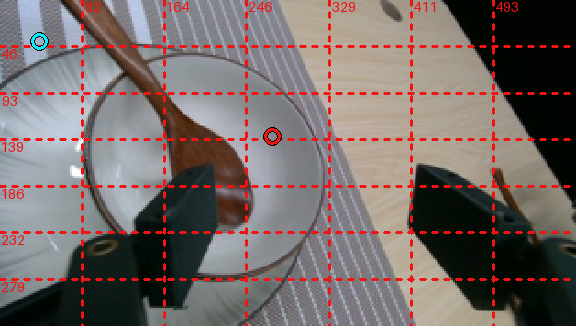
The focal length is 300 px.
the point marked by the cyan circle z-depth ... 19 cm.
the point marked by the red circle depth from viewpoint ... 18 cm.
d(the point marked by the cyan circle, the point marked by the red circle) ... 17 cm.
